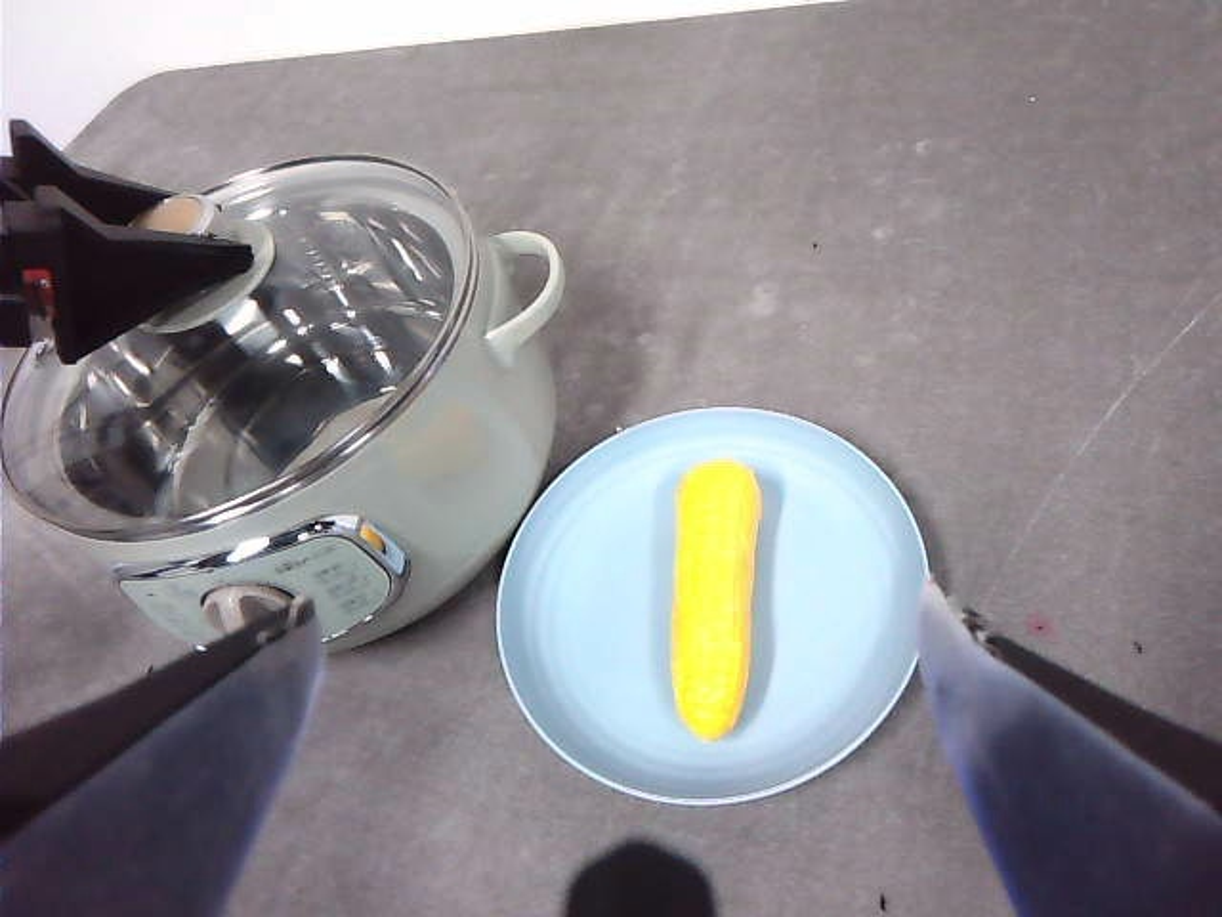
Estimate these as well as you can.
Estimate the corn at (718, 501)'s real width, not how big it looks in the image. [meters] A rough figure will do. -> 0.03 meters.
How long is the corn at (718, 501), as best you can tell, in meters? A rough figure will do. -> 0.13 meters.
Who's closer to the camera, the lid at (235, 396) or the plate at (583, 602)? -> The plate.
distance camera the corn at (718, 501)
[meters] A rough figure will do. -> 0.40 meters.
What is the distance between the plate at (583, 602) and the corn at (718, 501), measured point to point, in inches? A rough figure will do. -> 3 inches.
